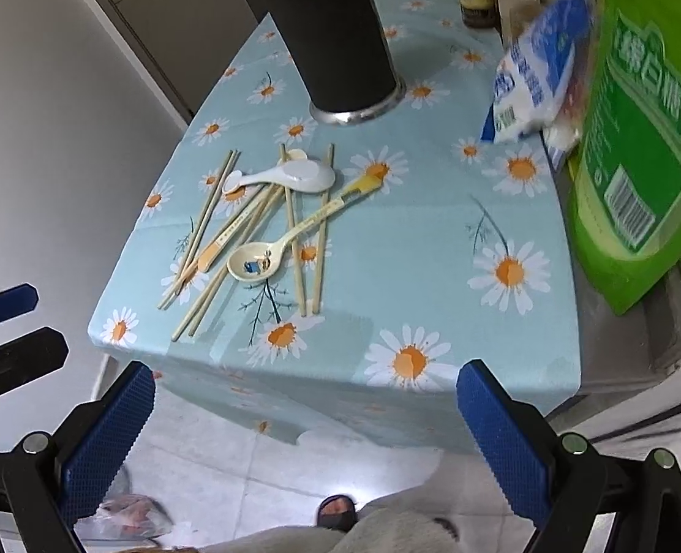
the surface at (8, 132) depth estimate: 91.1 centimeters
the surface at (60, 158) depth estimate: 116.9 centimeters
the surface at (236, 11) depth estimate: 122.8 centimeters
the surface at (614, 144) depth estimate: 17.3 centimeters
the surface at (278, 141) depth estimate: 41.6 centimeters
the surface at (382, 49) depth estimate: 34.0 centimeters
